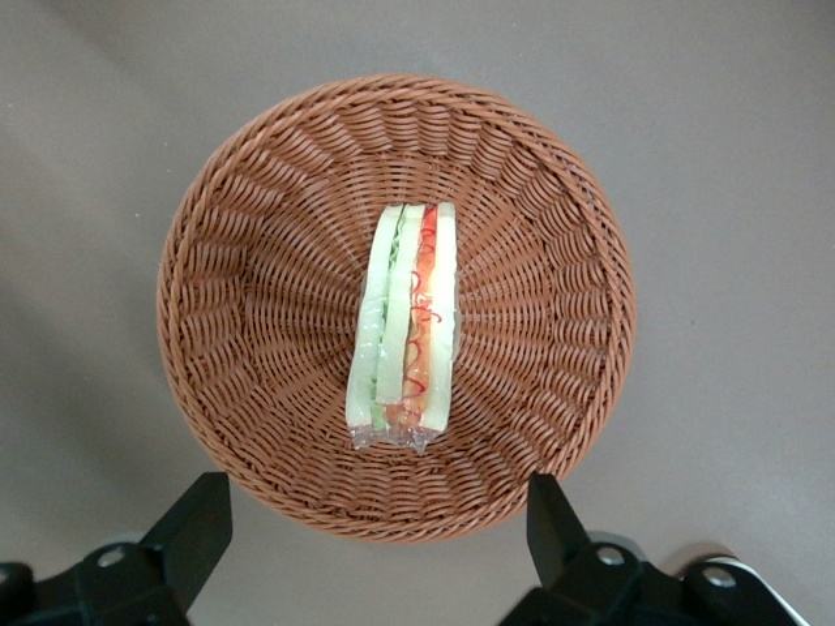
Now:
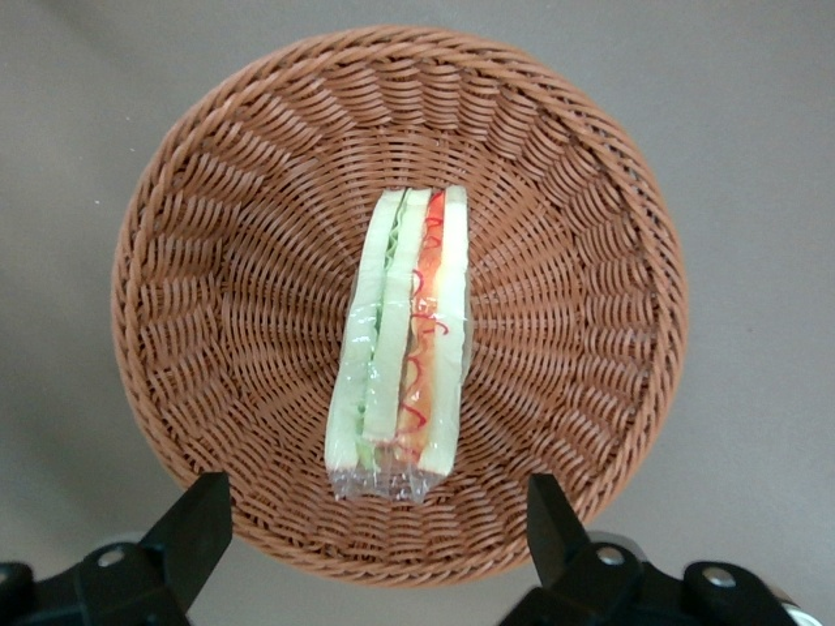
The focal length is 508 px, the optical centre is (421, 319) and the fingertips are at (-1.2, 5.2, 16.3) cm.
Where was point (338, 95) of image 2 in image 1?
[348, 128]
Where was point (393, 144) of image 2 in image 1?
[393, 167]
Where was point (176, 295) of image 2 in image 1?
[209, 294]
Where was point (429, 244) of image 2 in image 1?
[425, 250]
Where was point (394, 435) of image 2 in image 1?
[401, 399]
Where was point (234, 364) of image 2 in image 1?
[255, 354]
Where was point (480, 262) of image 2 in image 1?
[466, 266]
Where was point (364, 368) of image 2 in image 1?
[375, 349]
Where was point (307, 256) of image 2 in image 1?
[320, 261]
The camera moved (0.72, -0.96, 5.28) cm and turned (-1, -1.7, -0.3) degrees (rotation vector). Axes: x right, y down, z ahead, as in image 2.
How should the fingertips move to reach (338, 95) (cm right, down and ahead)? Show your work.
Same point in image 1: (348, 128)
Lens distortion: small
Corrected for the turn = (348, 128) rotated by (1, 1.7, 0.3) degrees = (364, 118)
Shift in x = 364 - 338 = 26 px
Pixels from centre = 364 - 421 = -57 px
Depth = (focal length · move right - pixels from centre · move ahead) / shift = (508 · 0.72 - (-57) · 5.28) / 26 = (365.76 - (-300.96)) / 26 = 666.72 / 26 = 25.6 cm
Right of the camera = (x - centre x) · depth / focal length = (338 - 421) · 25.6 / 508 = -4.2 cm
Down from the camera = (y - centre y) · depth / focal length = (95 - 319) · 25.6 / 508 = -11.3 cm
From the fingertips = (right, down, depth) - fingertips = (-4.2, -11.3, 25.6) - (-1.2, 5.2, 16.3) = (-3.0, -16.5, 9.3) cm
Between the fingers? no
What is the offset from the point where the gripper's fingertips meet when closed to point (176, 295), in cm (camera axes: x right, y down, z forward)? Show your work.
Same point in image 1: (209, 294)
Lens distortion: small
Corrected for the turn = (209, 294) rotated by (1, 1.7, 0.3) degrees = (226, 284)
Shift in x = 226 - 176 = 50 px
Pixels from centre = 226 - 421 = -195 px
Depth = (focal length · move right - pixels from centre · move ahead) / shift = (508 · 0.72 - (-195) · 5.28) / 50 = (365.76 - (-1029.6)) / 50 = 1395.36 / 50 = 27.9 cm
Right of the camera = (x - centre x) · depth / focal length = (176 - 421) · 27.9 / 508 = -13.5 cm
Down from the camera = (y - centre y) · depth / focal length = (295 - 319) · 27.9 / 508 = -1.3 cm
From the fingertips = (right, down, depth) - fingertips = (-13.5, -1.3, 27.9) - (-1.2, 5.2, 16.3) = (-12.3, -6.5, 11.6) cm
Between the fingers? no
